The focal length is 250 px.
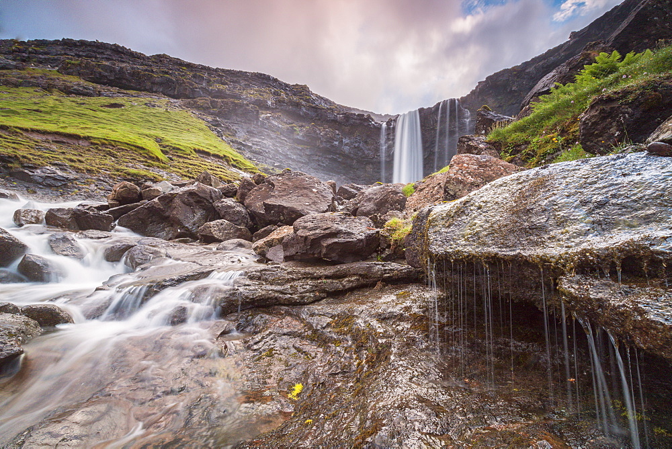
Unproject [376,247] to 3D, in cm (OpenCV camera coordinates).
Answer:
(110, 63, 671)

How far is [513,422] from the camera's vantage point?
86.5 inches

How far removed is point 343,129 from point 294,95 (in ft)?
95.1

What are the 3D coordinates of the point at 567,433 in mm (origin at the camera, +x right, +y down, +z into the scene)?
(1904, 1716, 2041)

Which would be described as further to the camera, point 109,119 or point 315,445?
point 109,119

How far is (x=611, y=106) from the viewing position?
15.0ft

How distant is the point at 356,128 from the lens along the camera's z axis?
53.4 metres

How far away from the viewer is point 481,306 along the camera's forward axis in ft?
12.4

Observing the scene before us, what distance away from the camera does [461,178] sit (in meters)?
7.08

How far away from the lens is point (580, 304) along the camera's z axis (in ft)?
6.98

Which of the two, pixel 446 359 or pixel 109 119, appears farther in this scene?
pixel 109 119

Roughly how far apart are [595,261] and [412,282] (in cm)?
352

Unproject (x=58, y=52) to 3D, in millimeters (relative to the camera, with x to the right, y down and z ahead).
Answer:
(-70215, -43661, 62875)

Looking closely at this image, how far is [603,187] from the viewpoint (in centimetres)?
255

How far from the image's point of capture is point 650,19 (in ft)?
32.3

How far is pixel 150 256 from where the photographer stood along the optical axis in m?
8.74

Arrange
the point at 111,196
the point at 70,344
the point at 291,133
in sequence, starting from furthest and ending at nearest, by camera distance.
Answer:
1. the point at 291,133
2. the point at 111,196
3. the point at 70,344

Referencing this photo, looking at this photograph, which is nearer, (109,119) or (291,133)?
(109,119)

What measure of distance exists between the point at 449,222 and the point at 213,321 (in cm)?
472

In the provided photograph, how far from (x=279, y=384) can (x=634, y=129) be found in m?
7.22

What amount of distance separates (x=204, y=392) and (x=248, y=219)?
10807 millimetres

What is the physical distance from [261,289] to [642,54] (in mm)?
11356

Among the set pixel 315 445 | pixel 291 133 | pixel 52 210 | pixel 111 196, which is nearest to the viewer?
pixel 315 445
